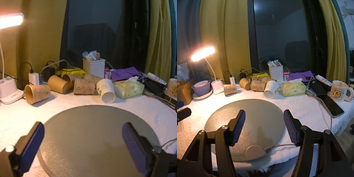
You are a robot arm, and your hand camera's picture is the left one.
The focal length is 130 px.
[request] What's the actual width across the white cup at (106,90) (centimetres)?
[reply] Around 6.1 cm across.
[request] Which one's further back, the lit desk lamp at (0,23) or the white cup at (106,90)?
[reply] the white cup
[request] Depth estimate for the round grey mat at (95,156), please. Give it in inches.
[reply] Approximately 9.5 in.
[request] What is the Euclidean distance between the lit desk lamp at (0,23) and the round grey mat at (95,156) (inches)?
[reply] Roughly 16.8 in.
